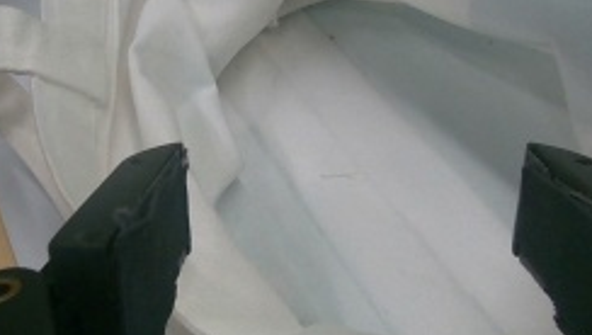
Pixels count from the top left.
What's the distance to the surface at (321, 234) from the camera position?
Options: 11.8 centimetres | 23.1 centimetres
23.1 centimetres
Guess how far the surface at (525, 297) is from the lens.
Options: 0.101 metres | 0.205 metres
0.205 metres
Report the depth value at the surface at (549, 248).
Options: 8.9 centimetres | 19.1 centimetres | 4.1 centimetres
8.9 centimetres
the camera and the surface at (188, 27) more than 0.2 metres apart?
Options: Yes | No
Yes
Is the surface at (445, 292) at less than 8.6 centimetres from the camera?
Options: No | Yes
No
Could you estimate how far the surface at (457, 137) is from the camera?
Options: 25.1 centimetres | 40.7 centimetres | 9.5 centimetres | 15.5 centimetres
25.1 centimetres
